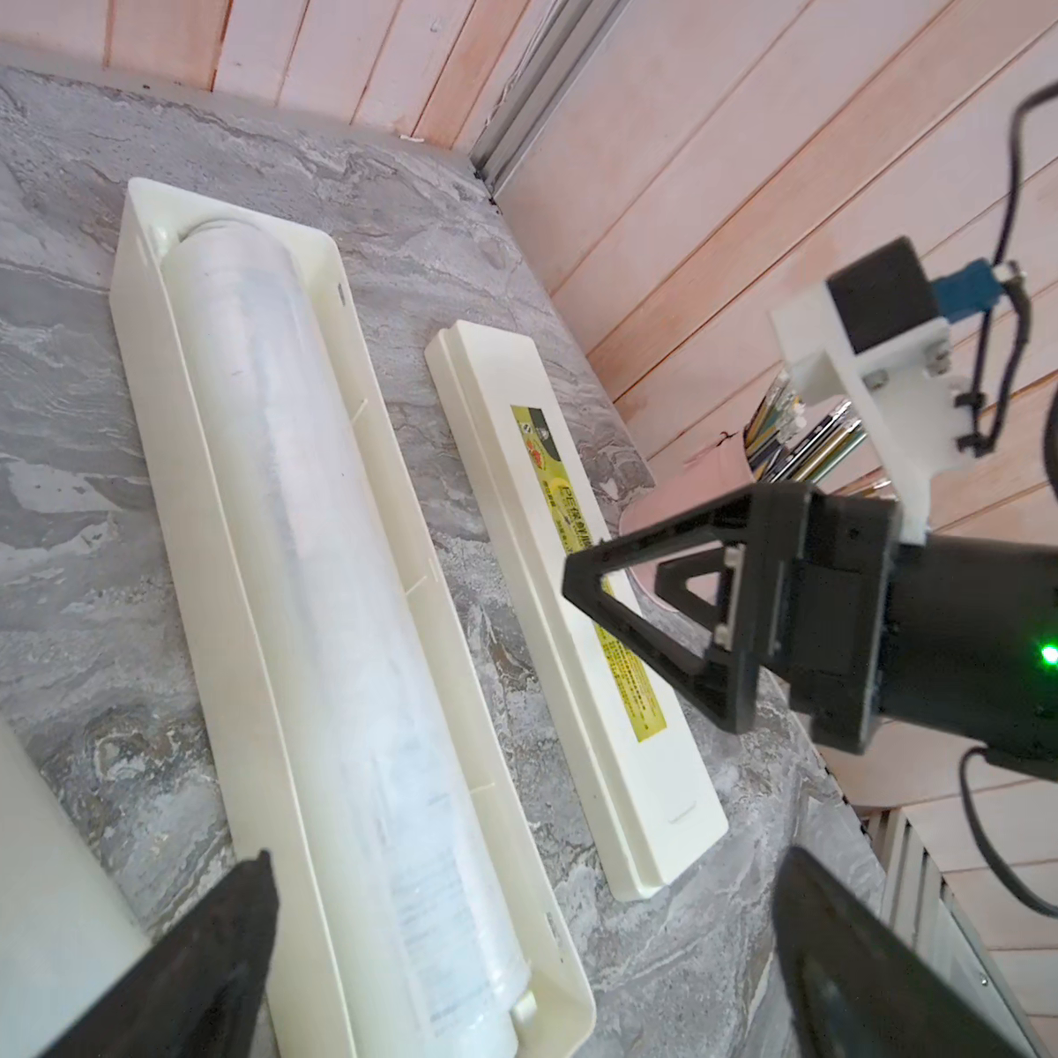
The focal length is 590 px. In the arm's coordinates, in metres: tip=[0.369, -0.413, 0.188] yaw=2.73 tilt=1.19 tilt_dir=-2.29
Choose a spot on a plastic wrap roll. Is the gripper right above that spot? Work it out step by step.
Plastic wrap roll: at (324, 567)
Where the gripper would land: (229, 938)
Error right in the image ≈ -0.015 m, ignoring height (the point only appears right of the landing spot because of the viewpoint)
Error up in the image ≈ 0.100 m
Image right, in the arm's axes = (cos(yaw), sin(yaw)) = (cos(2.73), sin(2.73)) = (-0.916, 0.400)
Image up, in the arm's axes = (-sin(yaw), cos(yaw)) = (-0.400, -0.916)
Move = error right × image right + error up × image up = -0.015 × (-0.916, 0.400) + 0.100 × (-0.400, -0.916) = (-0.026, -0.098) m
Target = tip + move = (0.369, -0.413) + (-0.026, -0.098) = (0.343, -0.511) m
Distance to move = √((-0.026)² + (-0.098)²) = 0.101 m
Lined up (within 0.02 m)? 0.101 ≥ 0.02, so no
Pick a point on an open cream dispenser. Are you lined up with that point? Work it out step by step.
Open cream dispenser: at (176, 550)
Where the gripper would land: (229, 938)
Error right in the image ≈ -0.058 m
Error up in the image ≈ 0.118 m
Image right, in the arm's axes = (cos(yaw), sin(yaw)) = (cos(2.73), sin(2.73)) = (-0.916, 0.400)
Image up, in the arm's axes = (-sin(yaw), cos(yaw)) = (-0.400, -0.916)
Move = error right × image right + error up × image up = -0.058 × (-0.916, 0.400) + 0.118 × (-0.400, -0.916) = (0.006, -0.131) m
Target = tip + move = (0.369, -0.413) + (0.006, -0.131) = (0.375, -0.544) m
Distance to move = √(0.006² + (-0.131)²) = 0.131 m
Lined up (within 0.02 m)? 0.131 ≥ 0.02, so no
